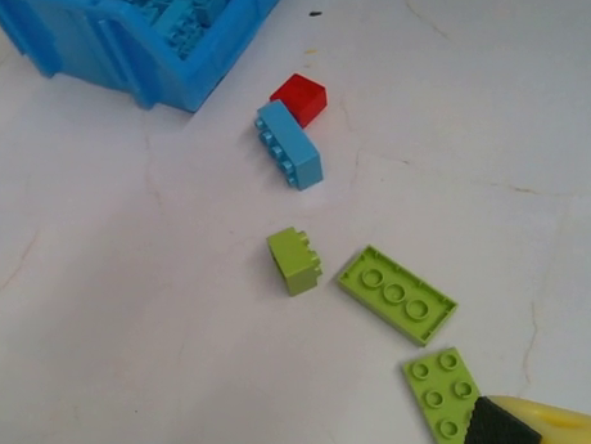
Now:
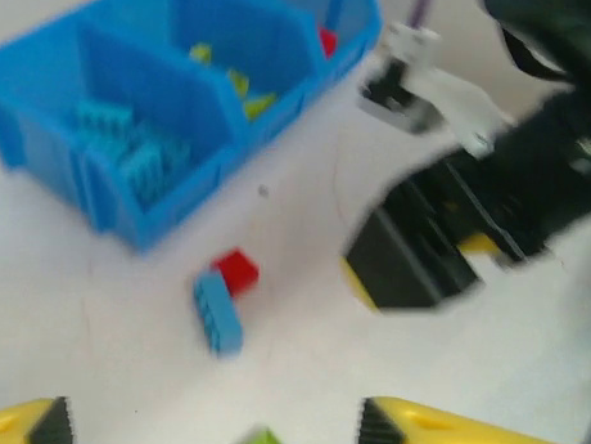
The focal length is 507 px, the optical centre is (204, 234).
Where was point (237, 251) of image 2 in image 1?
[296, 78]
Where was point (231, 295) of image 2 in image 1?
[299, 122]
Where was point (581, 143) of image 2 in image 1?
out of view
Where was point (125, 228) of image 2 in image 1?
[170, 88]
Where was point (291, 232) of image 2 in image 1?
[355, 44]
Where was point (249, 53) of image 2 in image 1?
out of view
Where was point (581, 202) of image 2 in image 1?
moved
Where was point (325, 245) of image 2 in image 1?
[399, 46]
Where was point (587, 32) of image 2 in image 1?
out of view
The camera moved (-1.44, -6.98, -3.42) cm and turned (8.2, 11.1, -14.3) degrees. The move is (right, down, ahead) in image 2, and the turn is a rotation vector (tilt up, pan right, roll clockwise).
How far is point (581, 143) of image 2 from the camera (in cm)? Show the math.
Match in image 1: out of view, so can't triangulate
Estimated depth ≈ 20.7 cm
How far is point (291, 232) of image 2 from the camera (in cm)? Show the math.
Match in image 1: (355, 44)
Lens distortion: small
Corrected for the turn = (355, 44) rotated by (-8.2, -11.1, 14.3) degrees = (280, 156)
Parallax in y = 156 − 232 = -76 px
Pixels from centre = 156 − 234 = -78 px
Depth = (focal length × move down − pixels from centre × move ahead) / parallax = (507 × (-6.98) − (-78) × (-3.42)) / (-76) = (-3538.86 − 266.76) / (-76) = -3805.62 / (-76) = 50.1 cm
